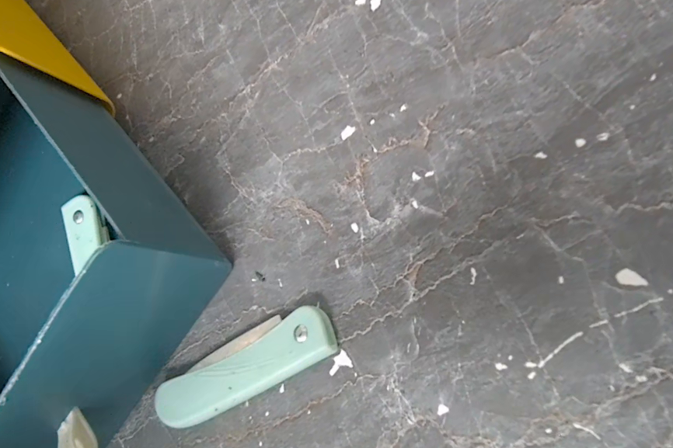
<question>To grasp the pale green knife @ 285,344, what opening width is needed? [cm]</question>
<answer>2.7cm.</answer>
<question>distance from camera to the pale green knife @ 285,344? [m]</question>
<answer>0.215m.</answer>
